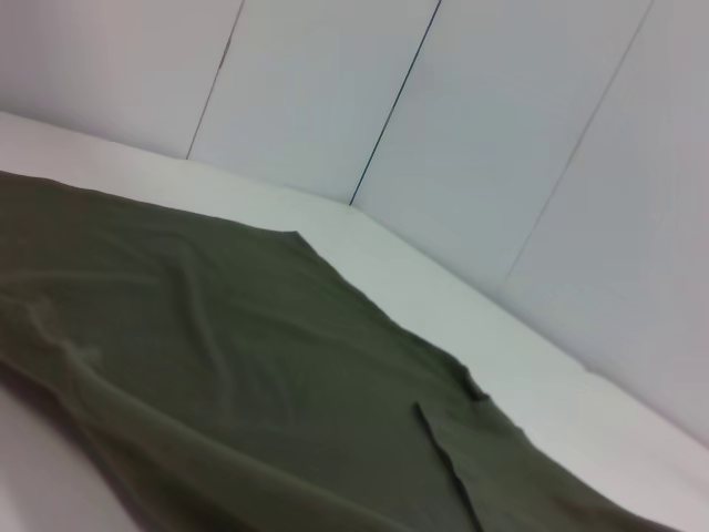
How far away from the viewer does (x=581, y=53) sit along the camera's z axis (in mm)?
1077

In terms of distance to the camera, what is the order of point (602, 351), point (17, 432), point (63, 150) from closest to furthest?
point (17, 432) → point (63, 150) → point (602, 351)

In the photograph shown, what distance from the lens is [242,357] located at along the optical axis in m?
0.527

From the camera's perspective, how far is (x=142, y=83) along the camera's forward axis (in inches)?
39.25

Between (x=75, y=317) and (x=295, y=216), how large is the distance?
618mm

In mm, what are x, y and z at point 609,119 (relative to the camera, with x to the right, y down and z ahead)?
(400, -231, 1037)

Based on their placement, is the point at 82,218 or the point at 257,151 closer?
the point at 82,218

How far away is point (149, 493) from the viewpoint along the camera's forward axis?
1.121 ft

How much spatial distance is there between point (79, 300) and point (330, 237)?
1.875 feet

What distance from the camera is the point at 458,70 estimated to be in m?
1.234

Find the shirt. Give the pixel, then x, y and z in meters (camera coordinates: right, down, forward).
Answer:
(222, 366), at (-0.093, 0.071, 0.500)

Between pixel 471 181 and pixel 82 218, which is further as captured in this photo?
pixel 471 181

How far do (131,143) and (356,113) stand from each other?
1.431ft

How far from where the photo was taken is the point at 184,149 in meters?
1.086

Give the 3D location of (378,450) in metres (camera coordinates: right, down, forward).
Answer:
(0.022, 0.129, 0.483)

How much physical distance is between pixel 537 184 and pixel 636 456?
51.2cm

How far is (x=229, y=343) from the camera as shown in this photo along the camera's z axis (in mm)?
544

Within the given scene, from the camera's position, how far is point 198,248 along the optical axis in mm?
722
